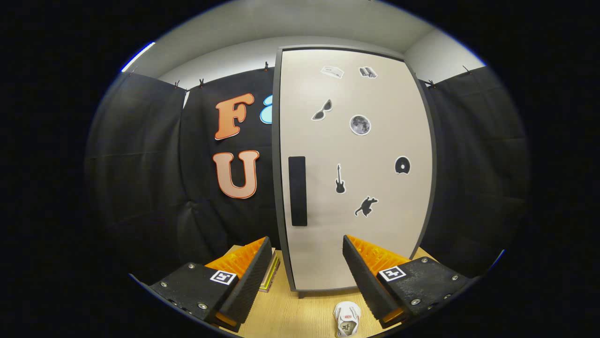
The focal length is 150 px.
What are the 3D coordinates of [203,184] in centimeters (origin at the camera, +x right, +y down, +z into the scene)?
(-65.3, 7.1, 84.6)

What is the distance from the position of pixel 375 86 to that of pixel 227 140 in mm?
817

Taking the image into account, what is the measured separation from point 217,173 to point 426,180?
0.99 meters

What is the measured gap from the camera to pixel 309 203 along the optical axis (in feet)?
0.97

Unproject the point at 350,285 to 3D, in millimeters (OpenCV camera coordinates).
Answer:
(138, 372, 324)

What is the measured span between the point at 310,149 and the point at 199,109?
98.1cm

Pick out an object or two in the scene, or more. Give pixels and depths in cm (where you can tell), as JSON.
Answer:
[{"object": "shoe cabinet", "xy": [356, 178], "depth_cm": 28.0}, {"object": "white shoe", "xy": [347, 319]}]

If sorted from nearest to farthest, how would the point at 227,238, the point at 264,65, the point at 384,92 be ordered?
the point at 384,92 → the point at 264,65 → the point at 227,238

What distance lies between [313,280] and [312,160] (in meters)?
0.37

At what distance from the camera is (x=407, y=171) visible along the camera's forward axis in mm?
269

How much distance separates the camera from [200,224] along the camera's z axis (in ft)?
2.68

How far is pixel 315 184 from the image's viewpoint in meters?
0.29

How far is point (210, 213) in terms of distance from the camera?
87.4cm

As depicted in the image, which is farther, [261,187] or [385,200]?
[261,187]

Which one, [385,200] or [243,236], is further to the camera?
[243,236]

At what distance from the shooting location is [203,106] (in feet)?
2.55

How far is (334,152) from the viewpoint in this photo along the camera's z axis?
0.28 m

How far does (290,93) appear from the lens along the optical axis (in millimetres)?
271
